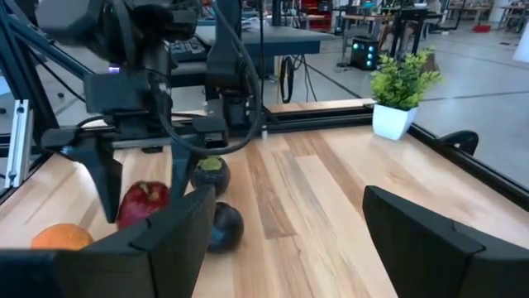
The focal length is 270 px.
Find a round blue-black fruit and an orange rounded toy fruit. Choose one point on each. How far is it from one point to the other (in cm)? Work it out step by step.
Round blue-black fruit: pixel (228, 223), depth ≈ 29.1 cm
Orange rounded toy fruit: pixel (63, 236), depth ≈ 25.7 cm
Offset in the image plane ≈ 15.4 cm
Depth offset = 29.1 - 25.7 = 3.4 cm
Distance = sqrt(offset in the image plane^2 + depth offset^2) = sqrt(15.4^2 + 3.4^2) = 15.8 cm
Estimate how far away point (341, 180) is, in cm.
43.0
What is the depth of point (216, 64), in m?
0.491
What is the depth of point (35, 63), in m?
0.444
